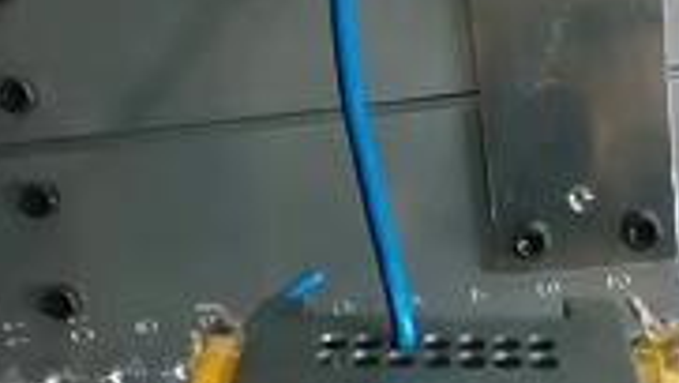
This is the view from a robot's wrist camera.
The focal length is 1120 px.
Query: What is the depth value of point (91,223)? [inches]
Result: Approx. 13.2 inches.
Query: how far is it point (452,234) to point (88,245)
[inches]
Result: Approx. 4.2 inches.
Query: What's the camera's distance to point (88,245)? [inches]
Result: Approx. 13.3 inches.
